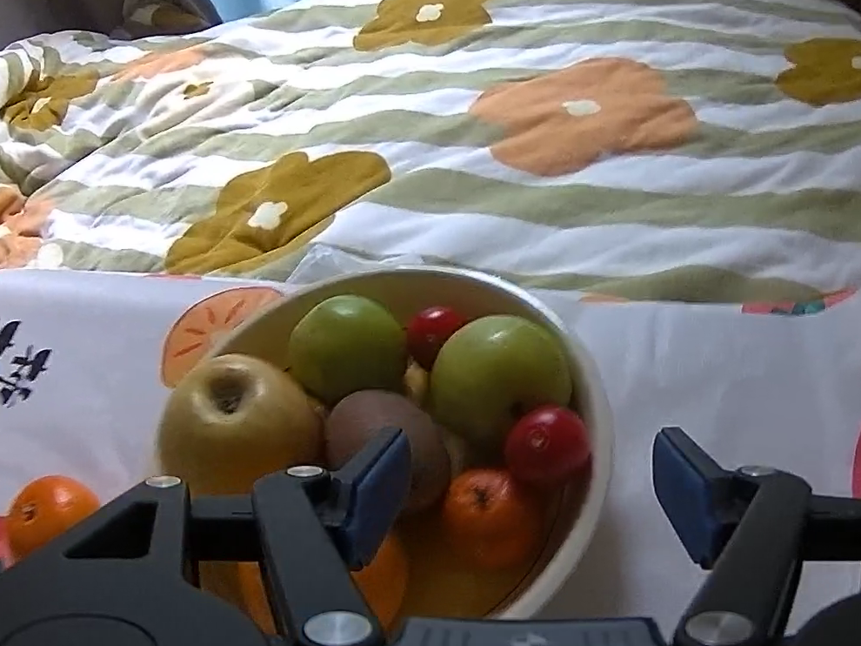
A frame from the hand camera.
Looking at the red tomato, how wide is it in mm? 31 millimetres
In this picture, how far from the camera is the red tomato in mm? 225 millimetres
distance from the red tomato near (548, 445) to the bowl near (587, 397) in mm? 33 millimetres
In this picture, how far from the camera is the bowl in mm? 251 millimetres
